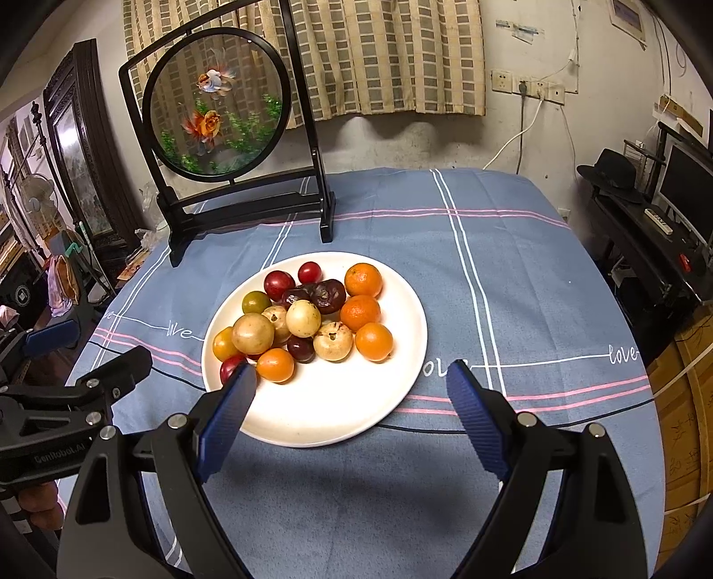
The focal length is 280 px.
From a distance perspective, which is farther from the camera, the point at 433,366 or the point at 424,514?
the point at 433,366

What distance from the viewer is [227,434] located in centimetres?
7.6

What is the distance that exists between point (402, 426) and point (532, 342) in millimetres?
170

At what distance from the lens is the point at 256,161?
42.3cm

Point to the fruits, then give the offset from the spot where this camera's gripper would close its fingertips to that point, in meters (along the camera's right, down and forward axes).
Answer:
(307, 316), offset (-0.046, -0.012, 0.137)

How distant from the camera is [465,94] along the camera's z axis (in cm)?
67.8

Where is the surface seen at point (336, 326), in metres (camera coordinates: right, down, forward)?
(-0.017, 0.036, 0.280)

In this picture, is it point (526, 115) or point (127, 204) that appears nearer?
point (526, 115)

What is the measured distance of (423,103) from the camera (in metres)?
0.703

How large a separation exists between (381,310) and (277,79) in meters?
0.385

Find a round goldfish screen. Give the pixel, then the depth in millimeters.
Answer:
(218, 112), 352 millimeters

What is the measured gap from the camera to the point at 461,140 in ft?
2.949

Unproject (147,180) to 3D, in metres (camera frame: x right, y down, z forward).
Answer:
(-1.166, -0.626, 1.132)

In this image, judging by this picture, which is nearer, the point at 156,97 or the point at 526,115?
the point at 156,97

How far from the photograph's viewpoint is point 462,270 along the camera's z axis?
0.346m

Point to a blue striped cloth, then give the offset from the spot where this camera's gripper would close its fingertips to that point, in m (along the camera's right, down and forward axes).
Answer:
(512,275), offset (0.211, -0.057, 0.192)

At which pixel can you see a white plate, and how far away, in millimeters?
(392, 391), 241 millimeters

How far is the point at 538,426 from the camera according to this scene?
0.203ft

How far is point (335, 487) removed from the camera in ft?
0.643

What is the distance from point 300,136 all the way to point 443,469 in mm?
1122

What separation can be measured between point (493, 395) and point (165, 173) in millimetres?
1591
